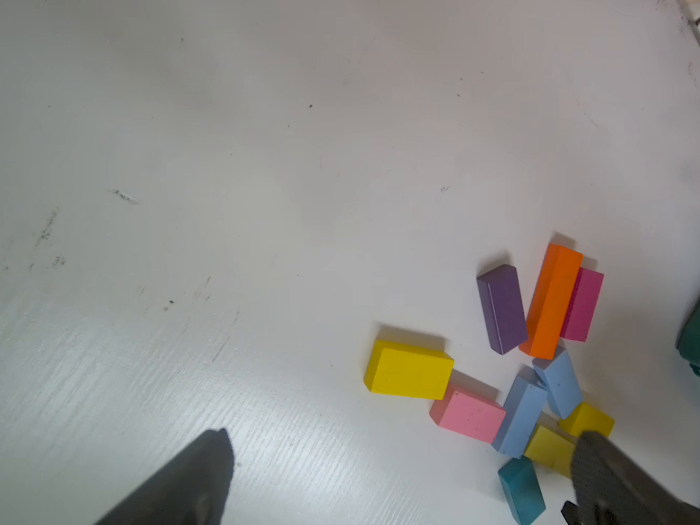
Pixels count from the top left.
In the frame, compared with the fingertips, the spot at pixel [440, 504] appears lower.
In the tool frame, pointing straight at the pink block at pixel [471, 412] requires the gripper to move down.
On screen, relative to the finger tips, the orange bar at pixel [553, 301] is higher.
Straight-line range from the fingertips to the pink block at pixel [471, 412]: 0.198 meters.
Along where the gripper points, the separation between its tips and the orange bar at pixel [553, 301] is 0.180 meters.
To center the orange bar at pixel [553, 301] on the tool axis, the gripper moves 0.124 meters right and 0.081 meters down.
